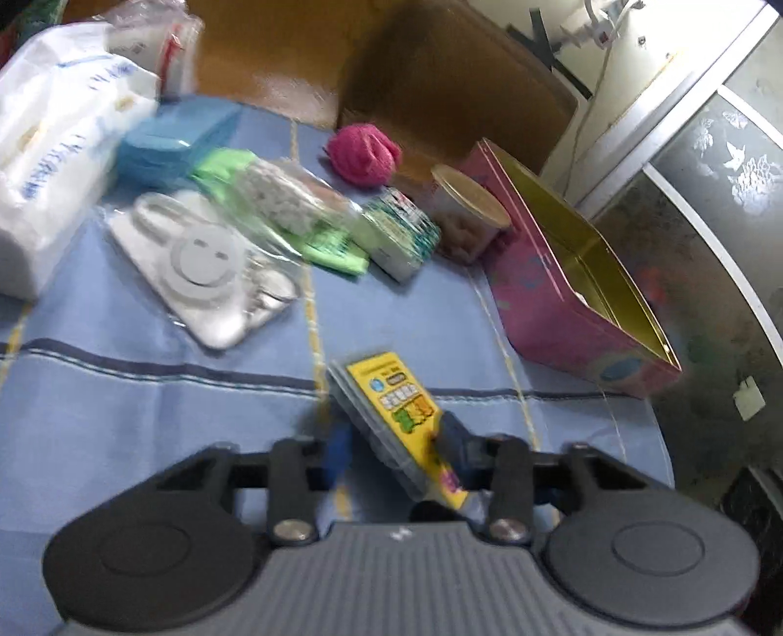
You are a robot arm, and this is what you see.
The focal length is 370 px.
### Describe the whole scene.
A dark gripper reaches over a table covered with a blue cloth, with a small yellow-labelled pack between its fingers. Farther back are a white bag, a blue case, several small packets, a bright pink bundle, a round container and a pink box. Brown panels stand behind the table, and patterned glass is visible on the right.

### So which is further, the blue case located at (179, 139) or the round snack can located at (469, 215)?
The round snack can

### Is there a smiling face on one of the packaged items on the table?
Yes, one of the packaged items has a smiling face on it.

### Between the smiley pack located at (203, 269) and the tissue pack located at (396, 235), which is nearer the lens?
The smiley pack

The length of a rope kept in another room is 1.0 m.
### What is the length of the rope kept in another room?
1.0 m

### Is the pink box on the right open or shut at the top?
Open

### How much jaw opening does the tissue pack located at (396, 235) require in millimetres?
59 millimeters

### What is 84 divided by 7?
12

